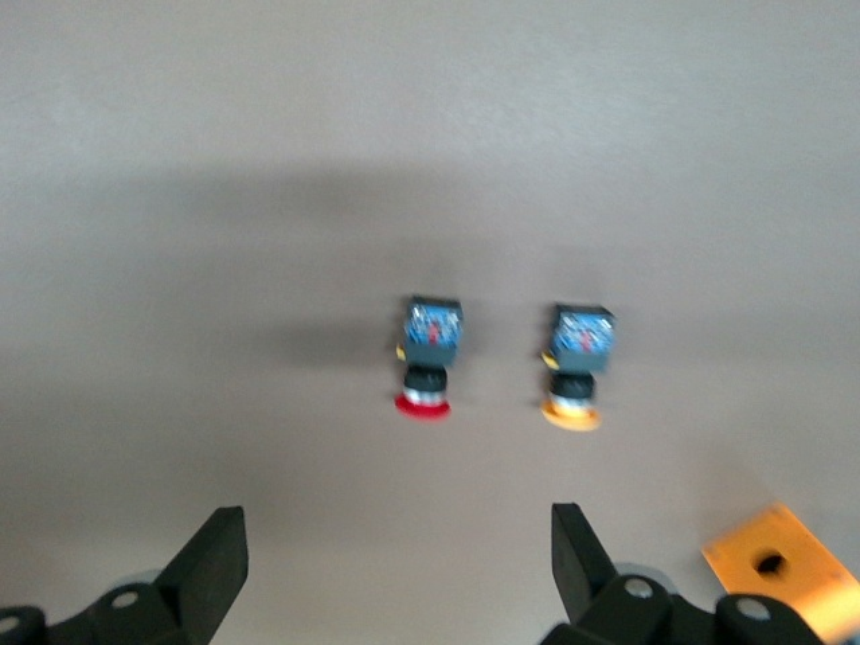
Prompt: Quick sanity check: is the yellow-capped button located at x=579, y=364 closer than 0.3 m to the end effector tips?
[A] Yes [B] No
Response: A

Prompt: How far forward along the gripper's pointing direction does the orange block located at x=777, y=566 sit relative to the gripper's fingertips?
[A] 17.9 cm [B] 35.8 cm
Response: A

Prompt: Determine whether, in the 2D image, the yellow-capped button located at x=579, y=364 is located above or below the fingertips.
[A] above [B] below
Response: A

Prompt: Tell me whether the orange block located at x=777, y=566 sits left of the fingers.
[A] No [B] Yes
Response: A

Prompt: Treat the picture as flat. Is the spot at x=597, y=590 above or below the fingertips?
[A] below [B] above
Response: A

